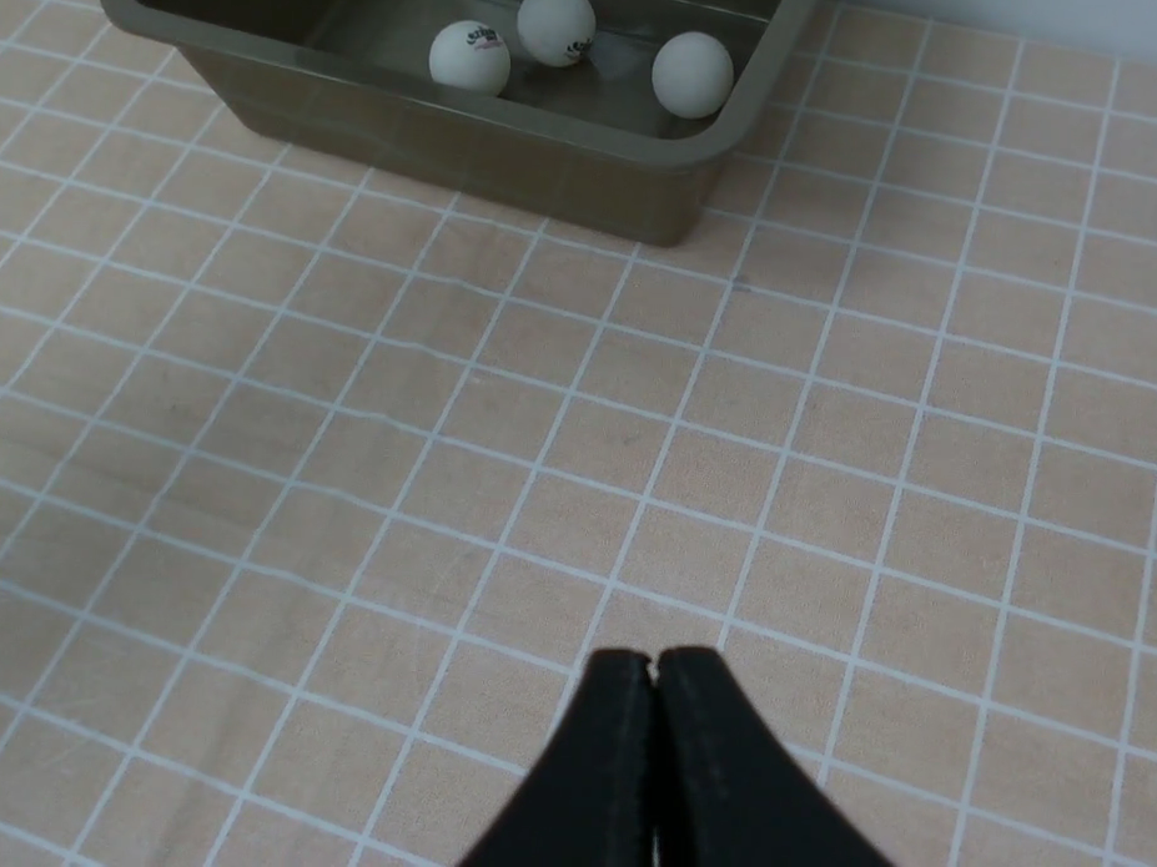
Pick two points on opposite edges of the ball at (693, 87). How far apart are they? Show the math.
Physical size ≈ 4.0 cm
Edge pixels: (693, 31), (693, 119)
Size in the image = 119 − 31 = 88 px
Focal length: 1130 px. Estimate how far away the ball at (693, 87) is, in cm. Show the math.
Distance = focal length × physical size / size in the image = 1130 × 4.0 / 88 = 51.4 cm
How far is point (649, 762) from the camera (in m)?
0.096
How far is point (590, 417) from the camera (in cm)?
48.0
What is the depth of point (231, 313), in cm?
51.9
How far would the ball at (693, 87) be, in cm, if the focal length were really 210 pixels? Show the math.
Distance = focal length × physical size / size in the image = 210 × 4.0 / 88 = 9.5 cm
